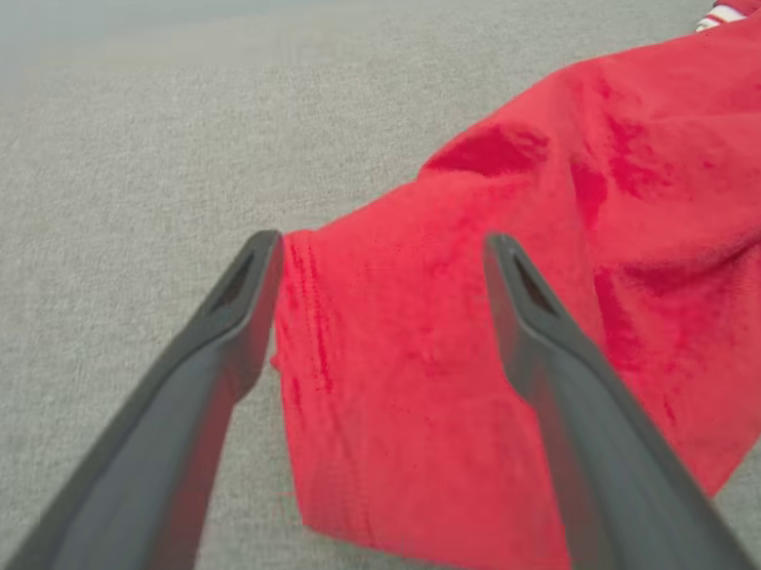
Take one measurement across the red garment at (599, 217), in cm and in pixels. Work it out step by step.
Actual span ≈ 15.4 cm
Edge pixels: (512, 101), (760, 429)
Span in the image = sqrt((760 - 512)^2 + (429 - 101)^2) = 411 px
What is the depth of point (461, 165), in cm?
22.2
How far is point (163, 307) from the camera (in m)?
0.22
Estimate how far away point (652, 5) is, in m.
0.36
